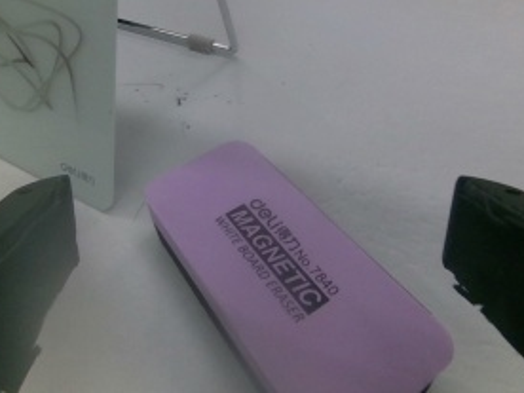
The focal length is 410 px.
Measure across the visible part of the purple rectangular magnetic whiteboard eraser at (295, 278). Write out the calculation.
True size ≈ 5.1 cm
Edges: (234, 344), (340, 231)
Apparent size = √((340 - 234)² + (344 - 231)²) = 155 px
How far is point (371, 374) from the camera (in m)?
0.11
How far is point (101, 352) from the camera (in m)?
0.15
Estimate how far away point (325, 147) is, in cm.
21.1
